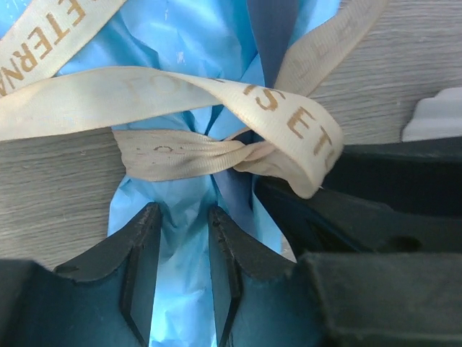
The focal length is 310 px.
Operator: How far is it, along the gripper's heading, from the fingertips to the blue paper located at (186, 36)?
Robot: Close to 0.038 m.
